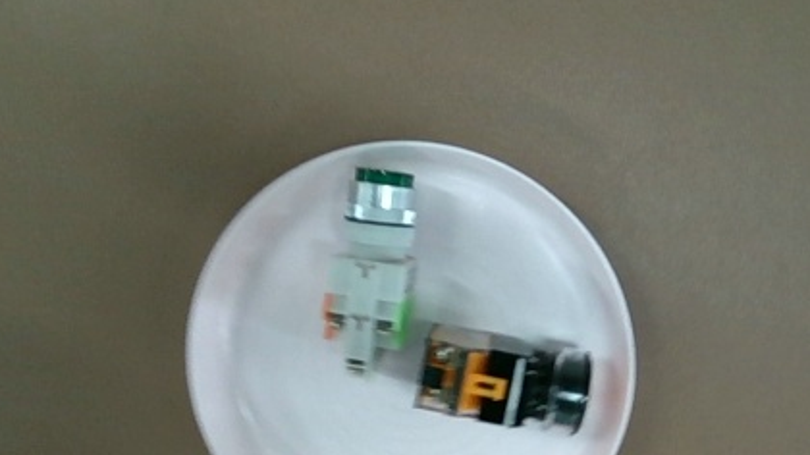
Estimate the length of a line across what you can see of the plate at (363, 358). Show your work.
Real span: about 18.5 cm
Edge pixels: (188, 358), (633, 358)
Span in pixels = 633 - 188 = 445 px
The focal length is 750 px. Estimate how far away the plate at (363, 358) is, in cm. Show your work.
Distance from the camera = focal length * real span / span in pixels = 750 * 18.5 / 445 = 31.2 cm
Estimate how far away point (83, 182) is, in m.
0.32
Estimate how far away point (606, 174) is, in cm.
30.4
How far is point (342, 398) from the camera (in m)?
0.33
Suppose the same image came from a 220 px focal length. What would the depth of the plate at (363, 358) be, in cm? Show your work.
Distance from the camera = focal length * real span / span in pixels = 220 * 18.5 / 445 = 9.1 cm
